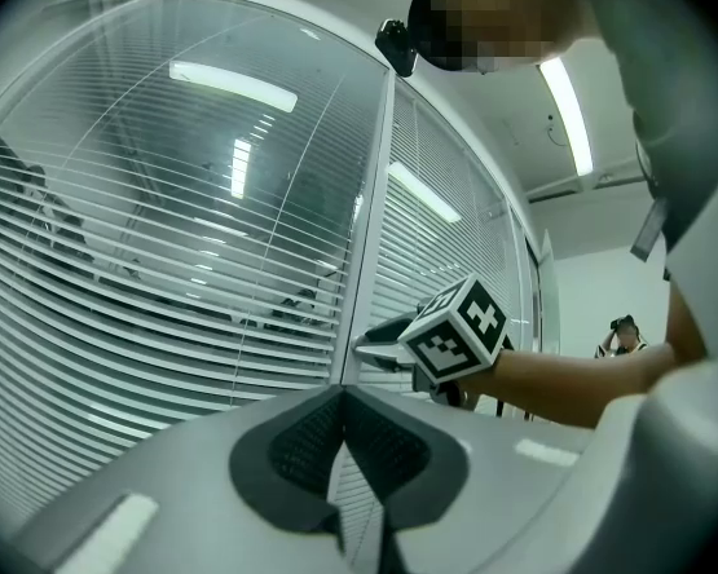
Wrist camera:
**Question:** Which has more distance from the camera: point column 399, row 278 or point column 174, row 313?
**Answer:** point column 399, row 278

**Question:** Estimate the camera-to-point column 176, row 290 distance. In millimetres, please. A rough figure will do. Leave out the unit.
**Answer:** 202

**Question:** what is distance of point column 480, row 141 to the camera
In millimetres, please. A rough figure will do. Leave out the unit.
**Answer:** 981

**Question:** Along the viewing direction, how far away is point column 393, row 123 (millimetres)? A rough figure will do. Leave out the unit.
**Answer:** 527

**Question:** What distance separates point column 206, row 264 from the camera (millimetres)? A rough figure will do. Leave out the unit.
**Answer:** 230

